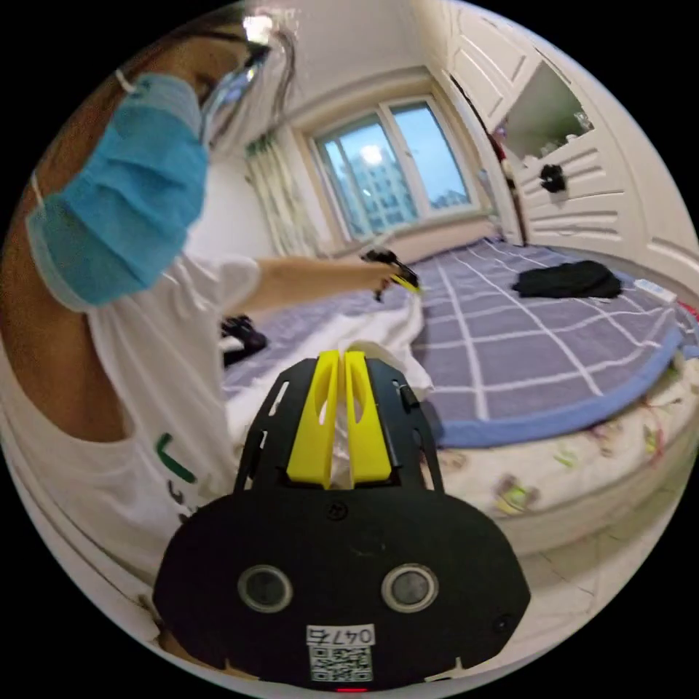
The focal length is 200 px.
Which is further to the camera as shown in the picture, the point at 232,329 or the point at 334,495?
the point at 232,329

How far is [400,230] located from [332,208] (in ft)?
3.745

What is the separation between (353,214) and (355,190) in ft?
1.345

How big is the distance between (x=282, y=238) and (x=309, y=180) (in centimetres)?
101.4

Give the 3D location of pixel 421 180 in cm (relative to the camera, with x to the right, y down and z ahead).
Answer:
(100.8, -248.3, 222.0)

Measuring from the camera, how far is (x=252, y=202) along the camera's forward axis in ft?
8.101

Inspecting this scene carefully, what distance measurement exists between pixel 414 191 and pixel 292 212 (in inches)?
72.12

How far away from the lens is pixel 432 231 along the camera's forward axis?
2267 mm

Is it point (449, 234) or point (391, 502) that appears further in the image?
point (449, 234)

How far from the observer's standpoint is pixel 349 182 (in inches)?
101.07

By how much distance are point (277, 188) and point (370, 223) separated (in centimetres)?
155.8

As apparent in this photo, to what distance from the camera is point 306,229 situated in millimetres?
2709

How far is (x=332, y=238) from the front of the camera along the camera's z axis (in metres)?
2.819

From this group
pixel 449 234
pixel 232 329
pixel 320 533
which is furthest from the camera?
pixel 449 234

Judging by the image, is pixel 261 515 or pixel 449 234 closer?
pixel 261 515

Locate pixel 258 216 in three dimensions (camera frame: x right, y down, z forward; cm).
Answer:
(-146.1, -213.9, 260.5)

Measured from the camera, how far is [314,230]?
2736 mm

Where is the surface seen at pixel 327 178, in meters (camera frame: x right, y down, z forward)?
(-0.373, -2.673, 2.460)

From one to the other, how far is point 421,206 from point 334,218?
1304 mm

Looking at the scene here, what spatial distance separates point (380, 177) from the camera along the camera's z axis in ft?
7.938

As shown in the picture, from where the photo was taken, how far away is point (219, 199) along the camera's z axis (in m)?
1.981

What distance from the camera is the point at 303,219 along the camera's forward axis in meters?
2.639

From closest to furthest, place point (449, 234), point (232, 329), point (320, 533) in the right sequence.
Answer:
point (320, 533) → point (232, 329) → point (449, 234)
